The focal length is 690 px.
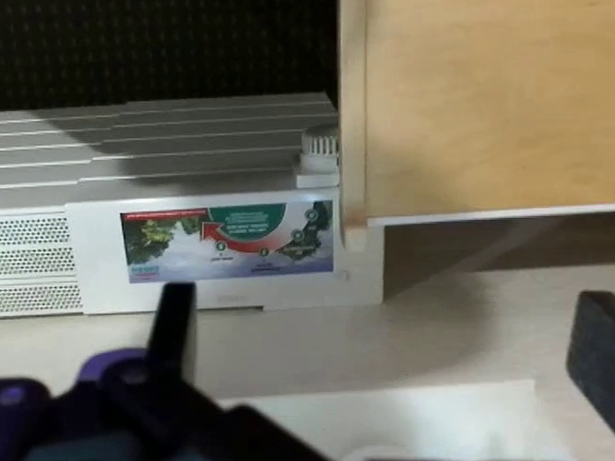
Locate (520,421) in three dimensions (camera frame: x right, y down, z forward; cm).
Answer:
(17.0, 15.4, 57.0)

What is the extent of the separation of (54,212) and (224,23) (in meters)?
0.661

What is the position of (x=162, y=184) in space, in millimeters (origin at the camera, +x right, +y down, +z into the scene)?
(-145, -46, 686)

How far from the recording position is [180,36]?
1.201m

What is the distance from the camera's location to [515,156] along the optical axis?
569 millimetres

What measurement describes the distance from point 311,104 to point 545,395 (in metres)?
0.543

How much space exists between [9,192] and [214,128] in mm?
286

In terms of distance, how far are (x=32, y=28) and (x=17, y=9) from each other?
1.51 inches

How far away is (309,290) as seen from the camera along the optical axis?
2.286 ft

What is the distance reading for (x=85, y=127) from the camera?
0.919 meters

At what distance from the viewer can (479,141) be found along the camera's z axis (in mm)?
562

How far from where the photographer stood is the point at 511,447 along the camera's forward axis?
0.584m

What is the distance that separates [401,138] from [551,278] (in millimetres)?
294

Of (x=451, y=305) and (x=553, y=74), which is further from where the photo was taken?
(x=451, y=305)

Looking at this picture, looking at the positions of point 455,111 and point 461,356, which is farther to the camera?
point 461,356

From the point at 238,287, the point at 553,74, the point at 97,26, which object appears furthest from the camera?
the point at 97,26

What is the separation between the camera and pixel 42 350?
0.633 metres

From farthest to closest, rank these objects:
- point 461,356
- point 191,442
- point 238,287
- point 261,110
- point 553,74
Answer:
point 261,110
point 238,287
point 461,356
point 553,74
point 191,442

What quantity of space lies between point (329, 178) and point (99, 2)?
0.720m

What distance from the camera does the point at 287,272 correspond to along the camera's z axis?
688mm

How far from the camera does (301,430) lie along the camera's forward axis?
0.554 metres

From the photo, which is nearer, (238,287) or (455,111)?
(455,111)

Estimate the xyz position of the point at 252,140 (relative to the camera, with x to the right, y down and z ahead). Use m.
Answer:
(-0.066, -0.107, 0.820)
